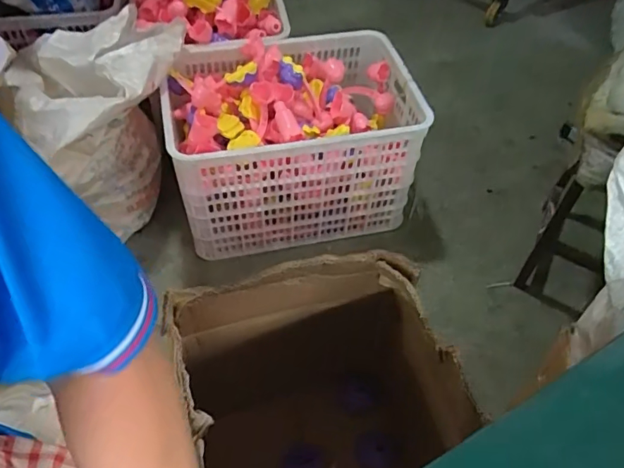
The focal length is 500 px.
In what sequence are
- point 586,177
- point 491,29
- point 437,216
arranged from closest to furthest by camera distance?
point 586,177, point 437,216, point 491,29

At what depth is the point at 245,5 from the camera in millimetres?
1393

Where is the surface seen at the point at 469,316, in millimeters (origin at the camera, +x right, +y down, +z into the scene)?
(400, 208, 1263)

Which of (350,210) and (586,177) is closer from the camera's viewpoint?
(586,177)

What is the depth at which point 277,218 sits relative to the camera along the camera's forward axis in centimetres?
130.7

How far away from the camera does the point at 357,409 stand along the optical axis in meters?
1.07

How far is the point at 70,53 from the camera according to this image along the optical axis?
1154 mm

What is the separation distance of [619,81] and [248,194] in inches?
31.06

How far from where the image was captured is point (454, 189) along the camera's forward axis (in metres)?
1.60

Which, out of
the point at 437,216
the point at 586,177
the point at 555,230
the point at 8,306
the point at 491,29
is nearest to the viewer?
the point at 8,306

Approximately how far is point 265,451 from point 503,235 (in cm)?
88.2

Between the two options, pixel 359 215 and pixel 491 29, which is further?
pixel 491 29

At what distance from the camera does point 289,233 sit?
136.0 cm

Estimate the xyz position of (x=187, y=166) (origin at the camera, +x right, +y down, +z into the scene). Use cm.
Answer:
(-27.2, -14.8, 109.4)

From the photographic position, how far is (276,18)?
139.2 centimetres

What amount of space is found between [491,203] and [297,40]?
0.77m

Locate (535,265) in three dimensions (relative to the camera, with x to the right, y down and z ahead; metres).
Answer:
(0.591, 0.083, 1.318)

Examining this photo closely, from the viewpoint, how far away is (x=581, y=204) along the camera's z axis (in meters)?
1.40

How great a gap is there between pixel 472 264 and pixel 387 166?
14.97 inches

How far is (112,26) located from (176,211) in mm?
485

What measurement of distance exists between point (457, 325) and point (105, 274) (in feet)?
3.64

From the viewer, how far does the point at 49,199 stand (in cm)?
21.8
